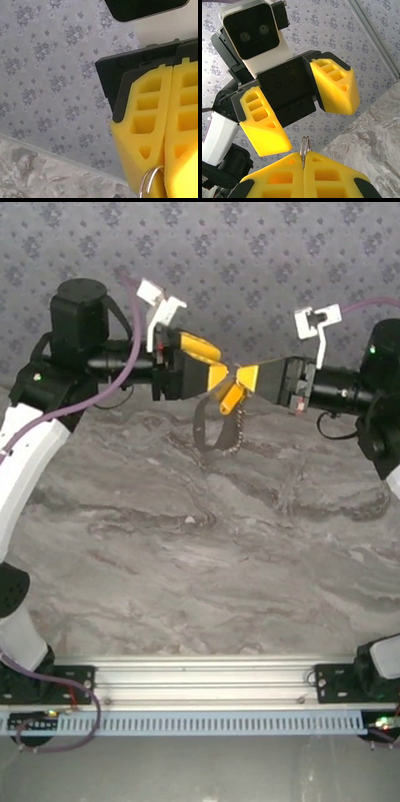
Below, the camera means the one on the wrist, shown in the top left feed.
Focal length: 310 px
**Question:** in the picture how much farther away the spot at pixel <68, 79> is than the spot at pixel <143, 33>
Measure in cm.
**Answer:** 57.5

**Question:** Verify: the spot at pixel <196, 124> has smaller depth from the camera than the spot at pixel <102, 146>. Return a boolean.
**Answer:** true

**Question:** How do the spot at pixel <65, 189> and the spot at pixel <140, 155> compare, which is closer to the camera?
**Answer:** spot at pixel <140, 155>

